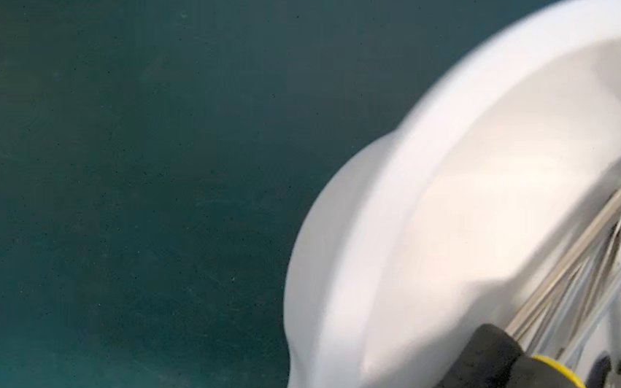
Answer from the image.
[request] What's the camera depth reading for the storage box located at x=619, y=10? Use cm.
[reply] About 7.4 cm
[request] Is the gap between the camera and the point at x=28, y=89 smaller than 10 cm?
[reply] No
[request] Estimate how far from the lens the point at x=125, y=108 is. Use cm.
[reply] About 17.0 cm
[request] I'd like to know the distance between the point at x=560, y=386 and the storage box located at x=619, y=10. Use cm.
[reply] About 7.9 cm
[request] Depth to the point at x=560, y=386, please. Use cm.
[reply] About 11.1 cm
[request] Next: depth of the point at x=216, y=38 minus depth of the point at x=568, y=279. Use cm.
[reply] About 3.8 cm
